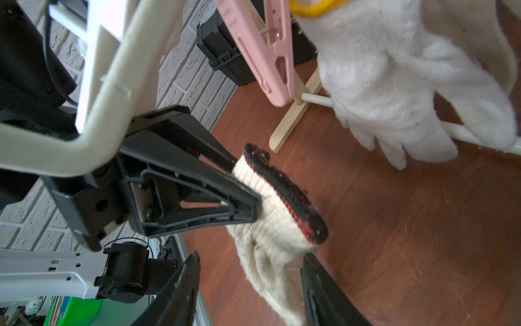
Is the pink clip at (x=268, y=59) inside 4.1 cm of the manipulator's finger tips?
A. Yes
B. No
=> B. No
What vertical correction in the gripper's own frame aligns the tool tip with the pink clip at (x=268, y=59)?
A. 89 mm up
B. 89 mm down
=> A. 89 mm up
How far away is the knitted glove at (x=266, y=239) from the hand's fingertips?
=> 15 mm
